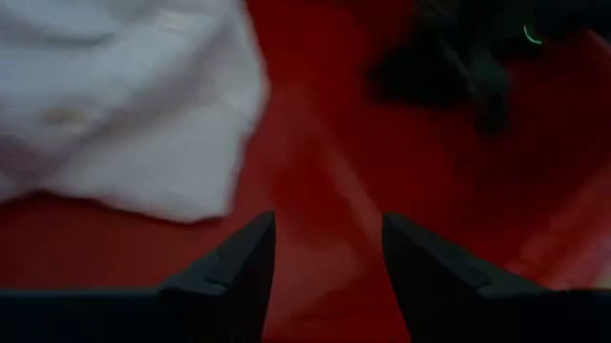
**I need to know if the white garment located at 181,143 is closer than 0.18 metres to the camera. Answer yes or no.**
no

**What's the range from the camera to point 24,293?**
0.035 metres

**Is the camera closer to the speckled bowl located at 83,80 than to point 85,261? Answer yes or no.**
I can't see the speckled bowl here.

